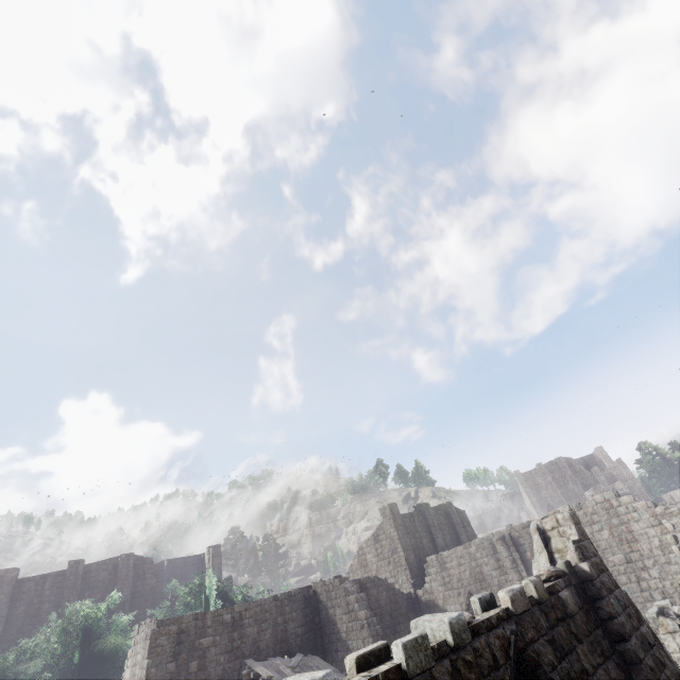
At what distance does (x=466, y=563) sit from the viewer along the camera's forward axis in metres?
25.1

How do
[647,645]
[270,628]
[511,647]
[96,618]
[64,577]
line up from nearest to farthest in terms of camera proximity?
1. [511,647]
2. [647,645]
3. [270,628]
4. [96,618]
5. [64,577]

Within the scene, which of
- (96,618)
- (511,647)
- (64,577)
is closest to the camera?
(511,647)

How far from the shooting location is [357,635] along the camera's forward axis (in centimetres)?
1958

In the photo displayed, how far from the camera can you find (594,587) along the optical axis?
784cm

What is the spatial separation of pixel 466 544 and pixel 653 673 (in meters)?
20.4

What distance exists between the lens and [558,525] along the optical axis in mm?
9516

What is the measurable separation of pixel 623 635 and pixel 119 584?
42.7 metres

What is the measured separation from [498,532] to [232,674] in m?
18.4

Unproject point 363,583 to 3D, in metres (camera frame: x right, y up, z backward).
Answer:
(1.82, -18.60, -25.94)

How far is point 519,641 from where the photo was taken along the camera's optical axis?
566cm

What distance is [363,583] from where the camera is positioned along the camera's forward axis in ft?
85.1

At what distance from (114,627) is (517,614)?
32.8 meters

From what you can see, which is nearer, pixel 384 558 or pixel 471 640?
pixel 471 640

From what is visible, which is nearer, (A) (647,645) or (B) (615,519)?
(A) (647,645)

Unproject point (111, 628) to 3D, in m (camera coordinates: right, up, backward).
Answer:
(-17.26, -21.74, -25.62)

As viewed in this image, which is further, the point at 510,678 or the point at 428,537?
the point at 428,537

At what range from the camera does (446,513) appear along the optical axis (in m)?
37.0

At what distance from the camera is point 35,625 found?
30.1 meters

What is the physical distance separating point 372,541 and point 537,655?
30.2m

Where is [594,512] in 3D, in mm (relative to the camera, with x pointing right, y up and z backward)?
(15097, -10244, -20172)

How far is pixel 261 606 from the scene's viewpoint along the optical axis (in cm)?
2111

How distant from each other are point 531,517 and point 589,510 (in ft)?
239
